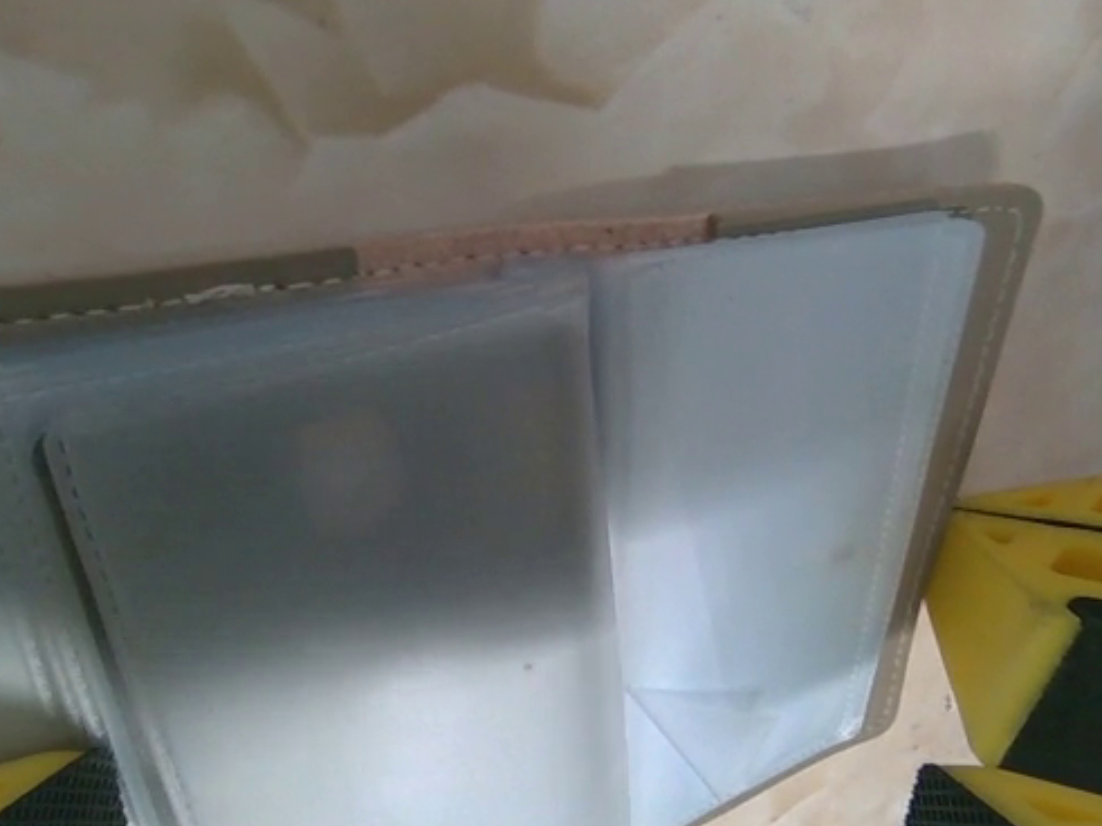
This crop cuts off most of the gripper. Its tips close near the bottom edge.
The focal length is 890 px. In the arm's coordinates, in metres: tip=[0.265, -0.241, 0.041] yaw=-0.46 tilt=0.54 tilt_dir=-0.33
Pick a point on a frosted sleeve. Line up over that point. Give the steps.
Frosted sleeve: pixel (346, 654)
Where the gripper would land: (444, 717)
Gap right in the image: about -0.012 m
Gap up in the image: about 0.012 m
Image right, in the arm's axes = (cos(yaw), sin(yaw)) = (cos(-0.46), sin(-0.46)) = (0.896, -0.444)
Image up, in the arm's axes = (-sin(yaw), cos(yaw)) = (0.444, 0.896)
Move = gap right * image right + gap up * image up = -0.012 * (0.896, -0.444) + 0.012 * (0.444, 0.896) = (-0.005, 0.016) m
New position = tip + move = (0.265, -0.241) + (-0.005, 0.016) = (0.260, -0.225) m
Distance to move = sqrt((-0.005)^2 + 0.016^2) = 0.017 m
Lined up already (within 0.02 m)? 0.017 < 0.02, so yes
